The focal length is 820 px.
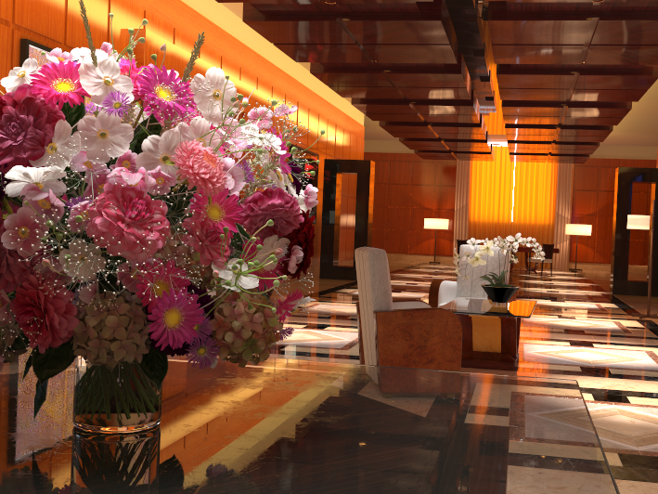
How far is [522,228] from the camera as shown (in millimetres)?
27396

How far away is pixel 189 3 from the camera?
10682mm

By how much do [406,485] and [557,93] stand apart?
1210 cm

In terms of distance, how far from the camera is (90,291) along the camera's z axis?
1098mm

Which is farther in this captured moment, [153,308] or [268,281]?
[268,281]

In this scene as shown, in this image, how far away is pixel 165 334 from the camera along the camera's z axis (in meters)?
1.16

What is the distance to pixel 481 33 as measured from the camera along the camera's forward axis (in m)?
12.6

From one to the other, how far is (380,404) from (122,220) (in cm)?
72

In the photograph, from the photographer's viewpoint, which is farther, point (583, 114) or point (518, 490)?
point (583, 114)

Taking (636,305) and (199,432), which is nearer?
(199,432)

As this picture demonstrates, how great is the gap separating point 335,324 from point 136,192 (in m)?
8.13

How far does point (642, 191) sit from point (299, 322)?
67.3 ft

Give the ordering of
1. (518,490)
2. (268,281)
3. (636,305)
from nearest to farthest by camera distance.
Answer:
(518,490), (268,281), (636,305)

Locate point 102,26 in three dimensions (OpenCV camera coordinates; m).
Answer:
(-2.29, -2.24, 8.49)

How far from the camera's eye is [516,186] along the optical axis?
27410mm

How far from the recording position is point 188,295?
3.98ft

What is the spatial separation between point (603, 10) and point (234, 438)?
786cm

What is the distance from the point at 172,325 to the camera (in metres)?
1.17

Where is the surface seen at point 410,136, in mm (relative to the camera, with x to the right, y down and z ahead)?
(1905, -2583, 19076)

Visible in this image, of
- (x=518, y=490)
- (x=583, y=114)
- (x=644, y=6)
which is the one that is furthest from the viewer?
(x=583, y=114)

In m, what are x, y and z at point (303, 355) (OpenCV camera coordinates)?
(-0.22, 0.91, 6.96)

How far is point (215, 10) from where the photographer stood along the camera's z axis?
37.9 feet

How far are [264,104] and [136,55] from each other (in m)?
4.25
